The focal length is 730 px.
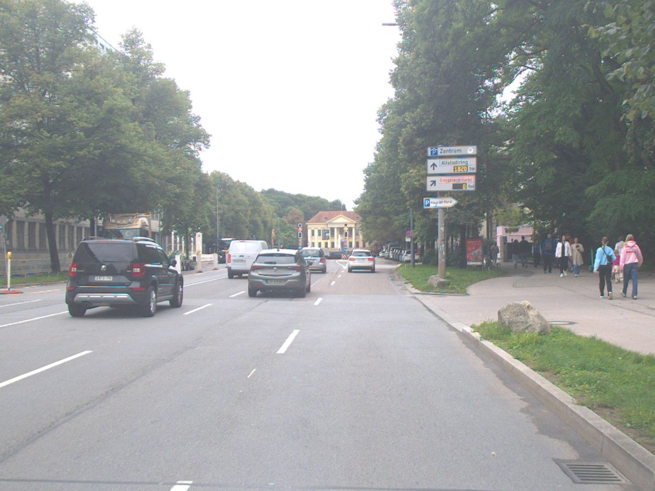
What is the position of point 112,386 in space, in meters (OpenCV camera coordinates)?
(-2.37, 1.49, 8.24)

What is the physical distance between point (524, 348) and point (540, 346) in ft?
0.85

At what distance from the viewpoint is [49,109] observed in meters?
44.0

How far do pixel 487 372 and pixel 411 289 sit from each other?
18289 millimetres

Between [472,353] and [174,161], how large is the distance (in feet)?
161

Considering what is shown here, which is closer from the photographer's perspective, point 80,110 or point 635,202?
point 635,202

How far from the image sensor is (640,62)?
503 cm

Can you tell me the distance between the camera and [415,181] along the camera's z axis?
35.3 metres

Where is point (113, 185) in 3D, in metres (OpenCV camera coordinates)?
(-12.86, -3.42, 44.93)

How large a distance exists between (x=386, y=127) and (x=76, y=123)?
1948cm

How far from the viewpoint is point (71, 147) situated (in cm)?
4084

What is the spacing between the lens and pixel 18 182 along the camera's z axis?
4083 cm

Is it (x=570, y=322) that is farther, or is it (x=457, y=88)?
(x=457, y=88)

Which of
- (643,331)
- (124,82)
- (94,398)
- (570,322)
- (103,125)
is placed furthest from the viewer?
(124,82)

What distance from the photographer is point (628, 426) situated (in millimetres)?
5643

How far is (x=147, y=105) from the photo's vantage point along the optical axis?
203 feet

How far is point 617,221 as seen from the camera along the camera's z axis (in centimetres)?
2992

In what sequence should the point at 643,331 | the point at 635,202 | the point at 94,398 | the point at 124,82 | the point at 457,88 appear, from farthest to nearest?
the point at 124,82
the point at 457,88
the point at 635,202
the point at 643,331
the point at 94,398

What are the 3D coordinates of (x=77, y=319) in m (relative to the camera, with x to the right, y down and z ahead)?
(-5.37, 1.52, 16.11)

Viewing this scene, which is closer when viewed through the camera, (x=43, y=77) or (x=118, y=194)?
(x=43, y=77)

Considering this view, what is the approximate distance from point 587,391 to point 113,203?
47.3 m

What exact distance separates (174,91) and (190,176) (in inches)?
259

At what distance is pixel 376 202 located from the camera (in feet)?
171
